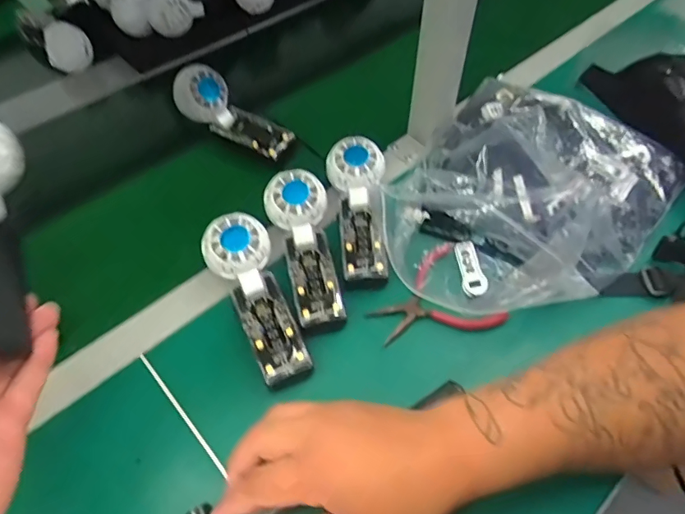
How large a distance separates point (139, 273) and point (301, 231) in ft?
0.82

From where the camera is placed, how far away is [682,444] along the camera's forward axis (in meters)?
0.32

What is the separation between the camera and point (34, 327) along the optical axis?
0.31 m

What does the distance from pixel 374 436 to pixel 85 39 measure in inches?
27.55

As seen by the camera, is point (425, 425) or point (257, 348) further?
point (257, 348)

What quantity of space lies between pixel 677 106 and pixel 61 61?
81.7 cm

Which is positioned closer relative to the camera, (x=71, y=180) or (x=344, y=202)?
(x=344, y=202)

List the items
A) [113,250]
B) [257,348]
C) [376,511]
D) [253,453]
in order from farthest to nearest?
[113,250], [257,348], [253,453], [376,511]

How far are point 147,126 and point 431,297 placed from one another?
588mm

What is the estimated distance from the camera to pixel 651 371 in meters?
0.32

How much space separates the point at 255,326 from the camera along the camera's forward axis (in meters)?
0.43

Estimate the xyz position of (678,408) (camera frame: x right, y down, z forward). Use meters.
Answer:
(0.223, 0.100, 0.320)

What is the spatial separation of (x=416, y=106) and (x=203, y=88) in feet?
0.84

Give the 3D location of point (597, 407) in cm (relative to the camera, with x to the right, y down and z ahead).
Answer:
(17.0, 10.1, 32.2)

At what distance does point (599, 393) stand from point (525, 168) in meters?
0.27

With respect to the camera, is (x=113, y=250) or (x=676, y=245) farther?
(x=113, y=250)

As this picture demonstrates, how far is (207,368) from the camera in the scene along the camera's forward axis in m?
0.43

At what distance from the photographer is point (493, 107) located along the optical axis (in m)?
0.59

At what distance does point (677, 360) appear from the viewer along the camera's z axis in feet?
1.07

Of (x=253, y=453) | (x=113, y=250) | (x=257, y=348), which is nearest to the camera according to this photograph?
(x=253, y=453)

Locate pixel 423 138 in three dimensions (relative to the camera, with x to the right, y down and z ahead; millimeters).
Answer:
(101, -149, 599)

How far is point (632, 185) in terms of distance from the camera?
1.714ft

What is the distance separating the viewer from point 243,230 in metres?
0.45
